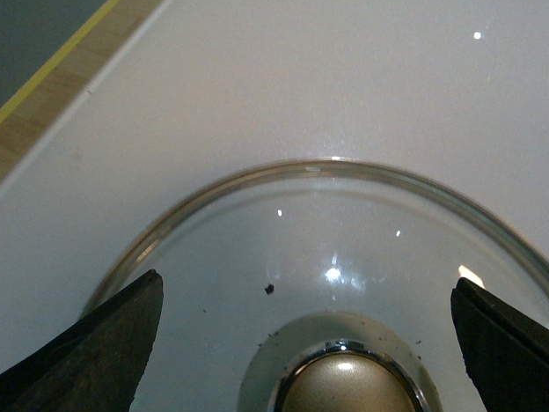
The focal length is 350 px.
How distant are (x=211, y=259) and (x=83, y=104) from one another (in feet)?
0.491

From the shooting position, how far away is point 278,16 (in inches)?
10.94

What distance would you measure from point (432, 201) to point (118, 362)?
170mm

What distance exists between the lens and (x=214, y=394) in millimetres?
155

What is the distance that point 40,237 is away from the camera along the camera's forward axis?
7.83 inches

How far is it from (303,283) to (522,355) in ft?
0.362

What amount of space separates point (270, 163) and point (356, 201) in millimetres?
55

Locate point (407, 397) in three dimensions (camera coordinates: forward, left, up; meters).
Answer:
(0.089, -0.034, -0.049)

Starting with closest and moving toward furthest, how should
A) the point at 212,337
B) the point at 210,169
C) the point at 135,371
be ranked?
1. the point at 135,371
2. the point at 212,337
3. the point at 210,169

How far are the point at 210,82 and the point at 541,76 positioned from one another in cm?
22.3

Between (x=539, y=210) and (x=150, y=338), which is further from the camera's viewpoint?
(x=539, y=210)

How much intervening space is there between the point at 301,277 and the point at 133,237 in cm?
9.5

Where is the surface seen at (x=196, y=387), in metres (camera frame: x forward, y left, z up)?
(0.157, 0.035, -0.083)

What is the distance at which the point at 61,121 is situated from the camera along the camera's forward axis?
0.230 m

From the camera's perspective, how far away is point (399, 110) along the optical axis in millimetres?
225

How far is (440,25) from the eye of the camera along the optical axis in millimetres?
263

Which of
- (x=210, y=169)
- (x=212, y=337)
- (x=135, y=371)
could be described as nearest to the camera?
(x=135, y=371)

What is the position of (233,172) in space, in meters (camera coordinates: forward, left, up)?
(0.209, 0.024, 0.019)

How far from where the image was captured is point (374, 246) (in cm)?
18.3

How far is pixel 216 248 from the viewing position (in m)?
0.187

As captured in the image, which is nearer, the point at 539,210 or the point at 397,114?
the point at 539,210

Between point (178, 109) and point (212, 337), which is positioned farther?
point (178, 109)

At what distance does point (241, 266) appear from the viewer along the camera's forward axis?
18.3 cm
